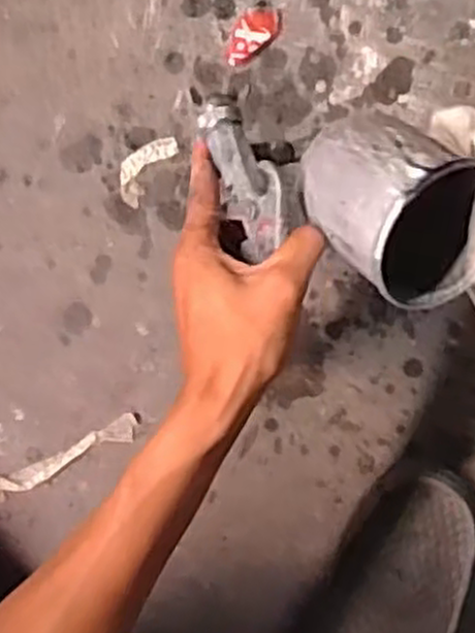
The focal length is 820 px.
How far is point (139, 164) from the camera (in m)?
0.64
